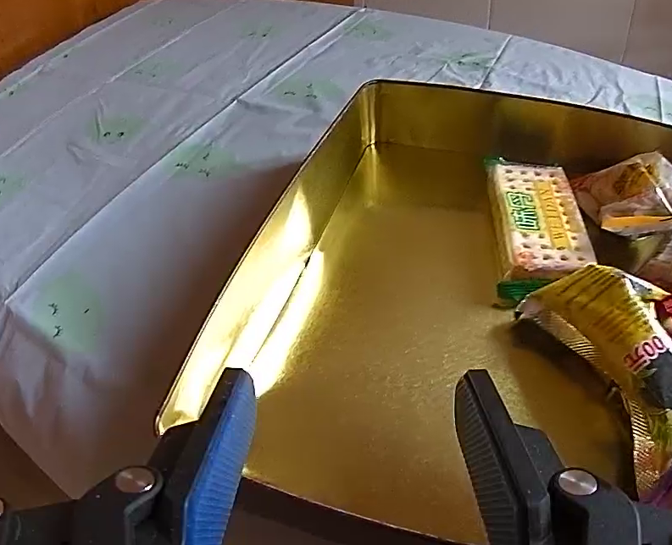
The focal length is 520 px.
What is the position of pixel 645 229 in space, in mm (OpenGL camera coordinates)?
(171, 22, -252)

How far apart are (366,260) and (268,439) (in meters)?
0.12

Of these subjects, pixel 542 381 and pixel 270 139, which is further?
pixel 270 139

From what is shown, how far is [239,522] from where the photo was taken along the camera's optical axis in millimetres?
195

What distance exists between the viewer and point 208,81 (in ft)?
1.50

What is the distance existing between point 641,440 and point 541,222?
0.432ft

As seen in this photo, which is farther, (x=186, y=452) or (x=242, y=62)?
(x=242, y=62)

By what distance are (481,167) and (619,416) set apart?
0.20 m

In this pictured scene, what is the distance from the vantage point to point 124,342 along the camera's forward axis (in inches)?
10.11

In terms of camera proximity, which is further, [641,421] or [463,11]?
[463,11]

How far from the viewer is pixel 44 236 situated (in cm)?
31.8

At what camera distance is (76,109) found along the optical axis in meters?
0.45

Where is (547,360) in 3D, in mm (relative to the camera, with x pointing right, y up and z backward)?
(102, -44, -235)

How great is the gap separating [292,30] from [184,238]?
1.108 feet

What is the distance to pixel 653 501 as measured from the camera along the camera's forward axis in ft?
0.56

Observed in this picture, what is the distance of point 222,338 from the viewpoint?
213mm

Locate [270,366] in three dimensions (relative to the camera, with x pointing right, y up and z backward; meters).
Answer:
(-0.031, -0.044, -0.242)

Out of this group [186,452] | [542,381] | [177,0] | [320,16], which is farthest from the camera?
[177,0]

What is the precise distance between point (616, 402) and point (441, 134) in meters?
0.22

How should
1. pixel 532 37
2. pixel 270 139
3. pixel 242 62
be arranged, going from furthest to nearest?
pixel 532 37 → pixel 242 62 → pixel 270 139

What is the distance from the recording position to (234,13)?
596 mm

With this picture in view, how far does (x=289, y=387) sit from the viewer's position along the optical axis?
234 mm

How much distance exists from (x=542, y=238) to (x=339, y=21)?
1.340 feet
